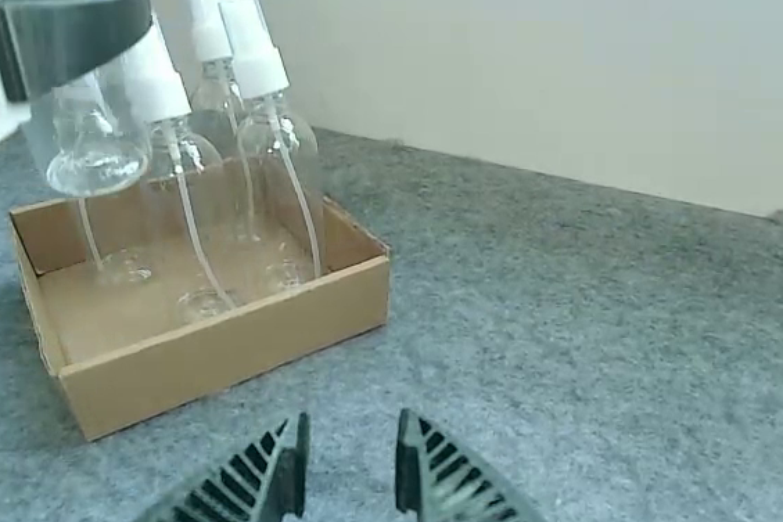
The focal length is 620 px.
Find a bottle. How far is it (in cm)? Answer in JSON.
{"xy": [276, 141], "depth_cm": 28.8}
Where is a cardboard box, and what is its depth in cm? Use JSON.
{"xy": [119, 374], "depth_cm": 25.0}
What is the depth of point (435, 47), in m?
0.441
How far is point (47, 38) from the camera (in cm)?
16.4
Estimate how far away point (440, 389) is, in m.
0.283
